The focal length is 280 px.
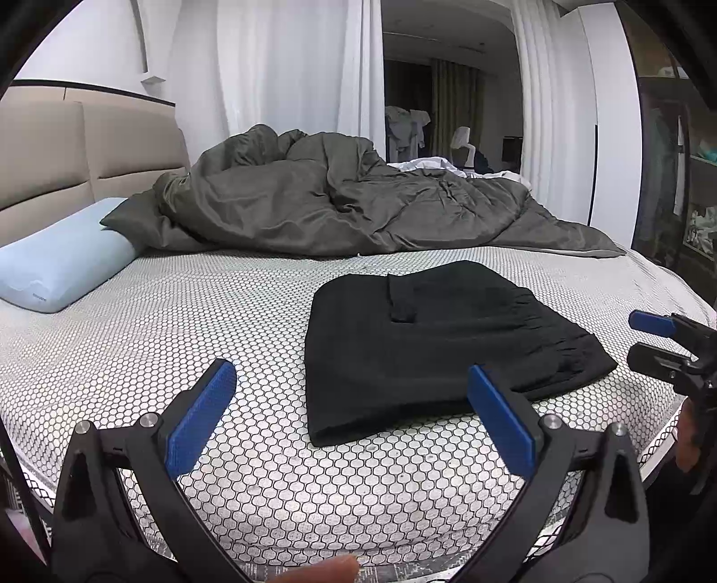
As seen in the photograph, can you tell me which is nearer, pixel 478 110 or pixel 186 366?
pixel 186 366

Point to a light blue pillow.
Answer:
(58, 265)

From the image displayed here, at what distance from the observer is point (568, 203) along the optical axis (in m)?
1.920

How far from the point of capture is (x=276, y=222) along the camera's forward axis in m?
0.686

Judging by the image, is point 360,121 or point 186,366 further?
point 360,121

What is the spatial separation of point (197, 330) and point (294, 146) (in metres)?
0.912

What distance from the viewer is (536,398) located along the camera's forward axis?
222 mm

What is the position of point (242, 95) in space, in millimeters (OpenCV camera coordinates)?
(-977, -1724, 1924)

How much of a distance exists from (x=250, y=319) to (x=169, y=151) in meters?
2.032

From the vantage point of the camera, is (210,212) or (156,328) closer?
(156,328)

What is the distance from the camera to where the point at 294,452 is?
193mm

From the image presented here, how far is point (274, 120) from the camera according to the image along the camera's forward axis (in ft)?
6.649

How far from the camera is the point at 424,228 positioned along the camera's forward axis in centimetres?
74.1

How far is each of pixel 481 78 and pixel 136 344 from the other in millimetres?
5770

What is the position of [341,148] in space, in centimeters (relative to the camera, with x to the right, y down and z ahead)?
(-3.6, -50.5, 92.8)

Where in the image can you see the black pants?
[430,341]

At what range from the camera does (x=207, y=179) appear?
2.359 ft

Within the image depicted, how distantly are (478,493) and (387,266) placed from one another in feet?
1.665

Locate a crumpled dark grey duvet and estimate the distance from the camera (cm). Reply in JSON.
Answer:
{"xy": [350, 206], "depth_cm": 74.0}

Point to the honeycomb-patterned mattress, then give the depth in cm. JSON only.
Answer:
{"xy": [188, 323], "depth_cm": 37.2}

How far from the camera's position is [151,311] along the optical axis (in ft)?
1.317
